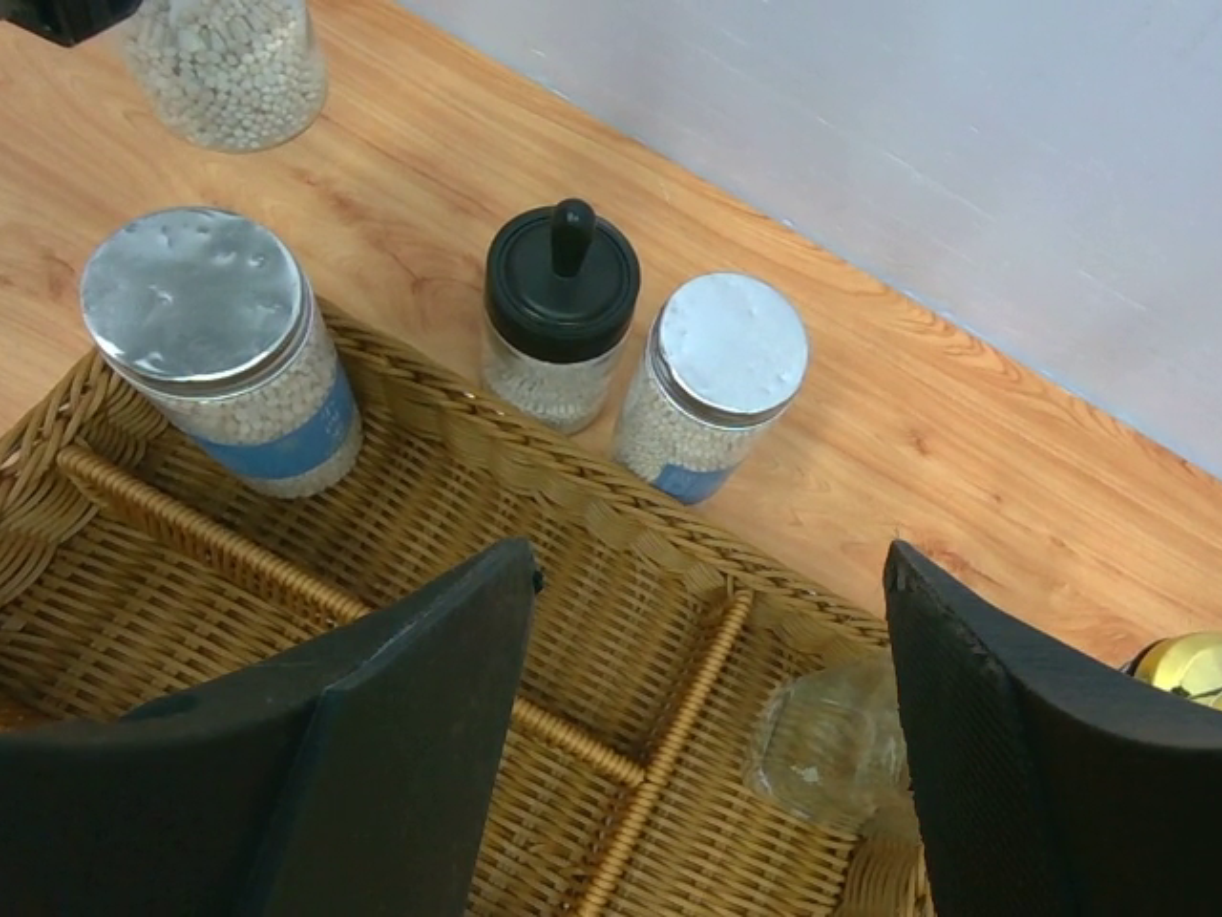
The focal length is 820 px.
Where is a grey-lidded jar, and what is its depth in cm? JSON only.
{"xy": [203, 323], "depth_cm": 23.5}
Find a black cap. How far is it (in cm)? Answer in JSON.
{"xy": [564, 266], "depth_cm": 31.9}
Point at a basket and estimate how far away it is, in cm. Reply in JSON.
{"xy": [130, 577], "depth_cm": 34.1}
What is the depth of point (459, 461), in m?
0.391
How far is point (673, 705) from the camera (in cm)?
33.9
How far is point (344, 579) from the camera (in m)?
0.365
